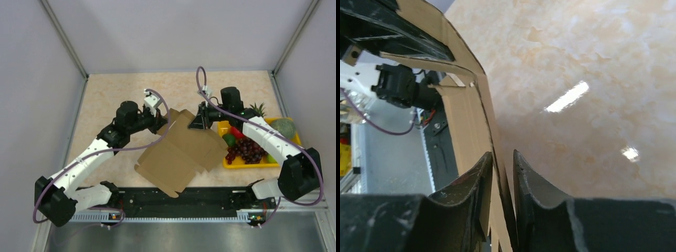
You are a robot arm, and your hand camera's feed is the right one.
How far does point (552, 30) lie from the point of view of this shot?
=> Its depth is about 38.1 centimetres.
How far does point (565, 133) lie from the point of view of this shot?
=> Its depth is about 33.0 centimetres.
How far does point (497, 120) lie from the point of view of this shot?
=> Its depth is about 42.1 centimetres.
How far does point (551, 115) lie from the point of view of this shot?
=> Its depth is about 35.0 centimetres.
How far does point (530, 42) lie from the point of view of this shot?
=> Its depth is about 40.7 centimetres.
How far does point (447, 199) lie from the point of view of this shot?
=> Its depth is about 6.9 centimetres.
